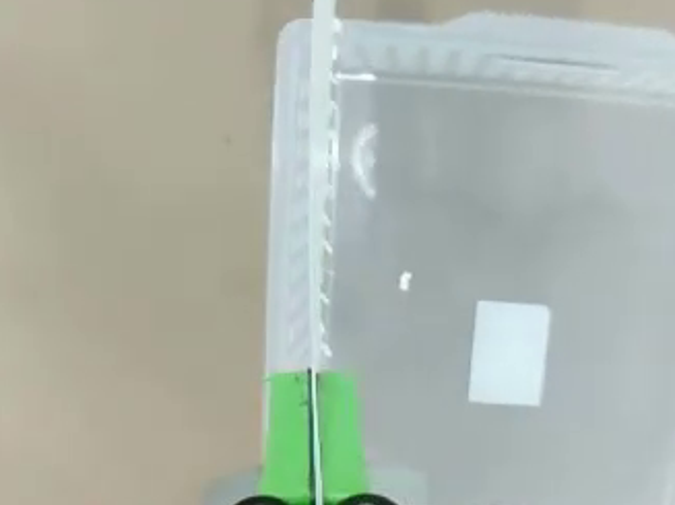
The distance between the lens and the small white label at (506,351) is 34.5 cm.
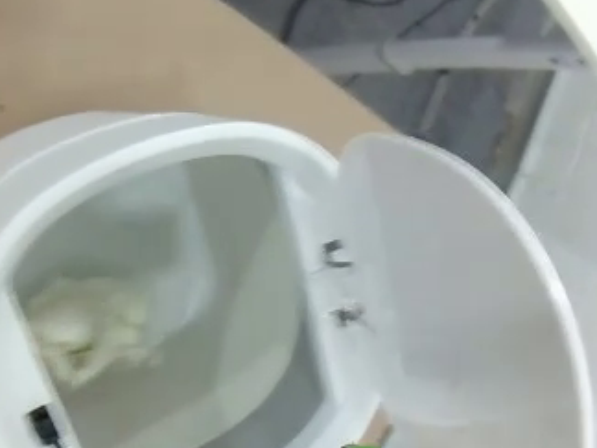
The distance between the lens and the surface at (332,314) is 22.0 cm.
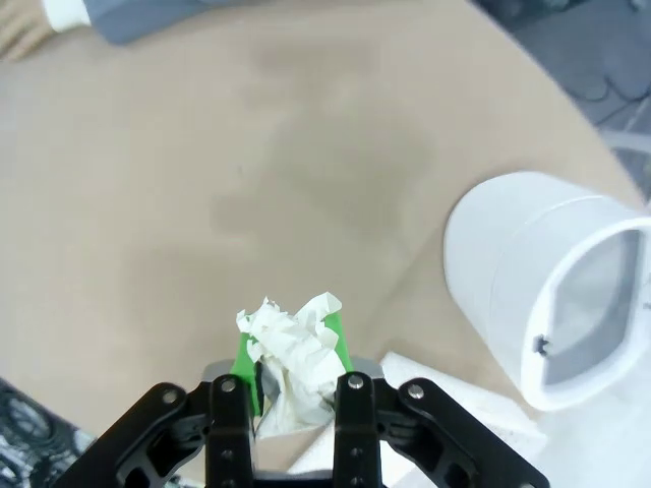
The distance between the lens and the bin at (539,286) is 16.6 cm.
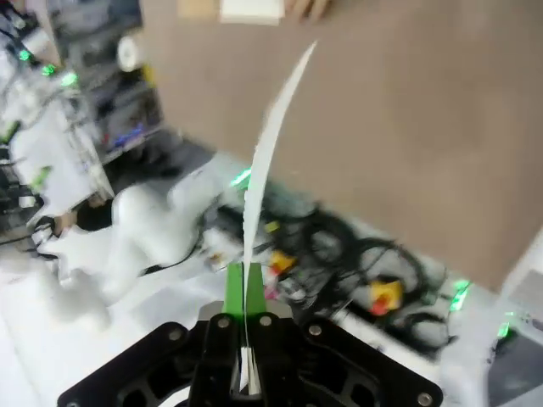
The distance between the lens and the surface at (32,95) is 156.7 cm.
